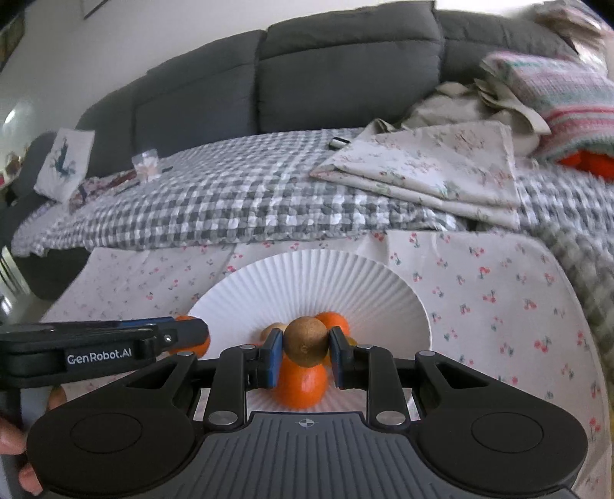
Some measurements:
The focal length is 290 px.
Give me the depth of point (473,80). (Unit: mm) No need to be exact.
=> approx. 584 millimeters
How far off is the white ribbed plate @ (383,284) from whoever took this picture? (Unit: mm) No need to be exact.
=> approx. 255 millimeters
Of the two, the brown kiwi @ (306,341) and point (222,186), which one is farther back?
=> point (222,186)
